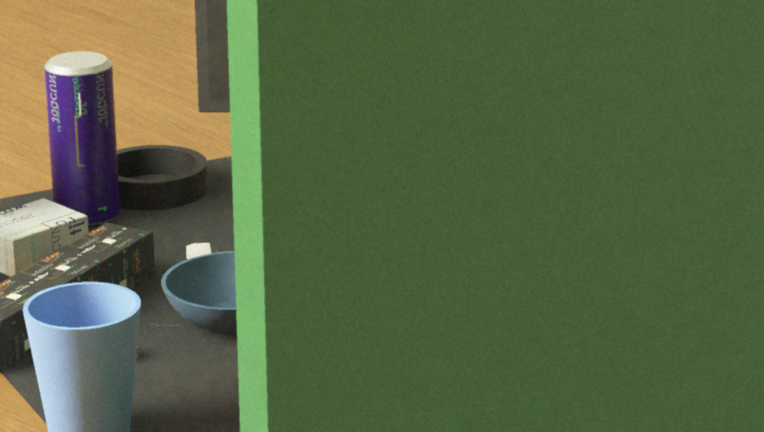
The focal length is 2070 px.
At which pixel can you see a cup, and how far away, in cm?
(86,355), 127.3 cm

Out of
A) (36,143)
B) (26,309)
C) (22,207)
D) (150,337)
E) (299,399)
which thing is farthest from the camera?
(36,143)

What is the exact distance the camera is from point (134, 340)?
129.7 cm

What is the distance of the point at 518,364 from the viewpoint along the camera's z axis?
989mm

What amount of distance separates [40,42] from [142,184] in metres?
0.505

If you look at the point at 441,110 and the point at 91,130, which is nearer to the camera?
the point at 441,110

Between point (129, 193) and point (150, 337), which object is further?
point (129, 193)

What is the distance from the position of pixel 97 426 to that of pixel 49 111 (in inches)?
15.98

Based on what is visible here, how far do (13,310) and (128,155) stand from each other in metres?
0.360

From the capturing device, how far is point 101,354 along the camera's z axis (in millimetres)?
1275

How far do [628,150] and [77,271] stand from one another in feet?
1.953

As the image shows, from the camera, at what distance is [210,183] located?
1.754 m

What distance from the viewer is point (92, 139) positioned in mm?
1629

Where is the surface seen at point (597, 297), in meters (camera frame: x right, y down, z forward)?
(0.106, 0.040, 1.014)

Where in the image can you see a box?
(36, 233)

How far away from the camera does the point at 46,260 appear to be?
1.503 metres

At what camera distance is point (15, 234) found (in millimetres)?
1561

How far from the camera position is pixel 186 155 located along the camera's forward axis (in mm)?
1755

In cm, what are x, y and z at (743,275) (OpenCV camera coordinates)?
(19.0, 3.2, 109.0)
